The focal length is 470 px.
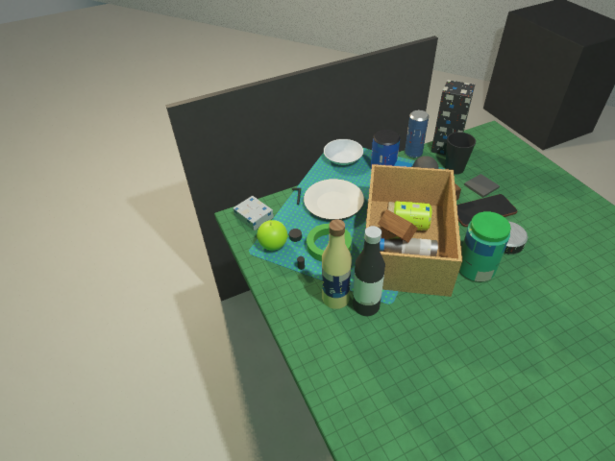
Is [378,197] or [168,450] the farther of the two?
[168,450]

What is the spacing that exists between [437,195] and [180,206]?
5.458 feet

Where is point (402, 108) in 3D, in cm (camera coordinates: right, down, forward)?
(36.3, -47.0, 179.9)

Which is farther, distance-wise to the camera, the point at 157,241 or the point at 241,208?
the point at 157,241

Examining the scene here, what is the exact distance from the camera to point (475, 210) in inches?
48.01

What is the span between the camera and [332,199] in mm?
1274

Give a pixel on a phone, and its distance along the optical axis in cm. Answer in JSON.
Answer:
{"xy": [482, 206], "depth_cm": 123.1}

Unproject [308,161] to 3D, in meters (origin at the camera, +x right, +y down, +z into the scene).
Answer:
(0.005, -0.259, 1.768)

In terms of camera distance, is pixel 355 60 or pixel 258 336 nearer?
pixel 355 60

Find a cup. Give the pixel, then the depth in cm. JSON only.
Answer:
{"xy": [458, 154], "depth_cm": 127.7}

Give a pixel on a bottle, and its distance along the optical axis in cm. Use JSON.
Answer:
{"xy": [409, 247], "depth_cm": 109.3}

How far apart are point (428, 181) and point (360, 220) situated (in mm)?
197

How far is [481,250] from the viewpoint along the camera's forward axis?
0.993 meters

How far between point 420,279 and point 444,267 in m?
0.062

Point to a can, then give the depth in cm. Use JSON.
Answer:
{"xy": [416, 133], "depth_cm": 133.4}

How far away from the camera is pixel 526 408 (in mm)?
862

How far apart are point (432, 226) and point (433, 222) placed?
1.5 cm

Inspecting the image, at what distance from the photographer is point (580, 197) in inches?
49.36

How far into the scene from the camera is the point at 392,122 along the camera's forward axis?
182.6 centimetres

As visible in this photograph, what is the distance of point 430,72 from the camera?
174.4 centimetres

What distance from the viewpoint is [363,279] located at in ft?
3.046
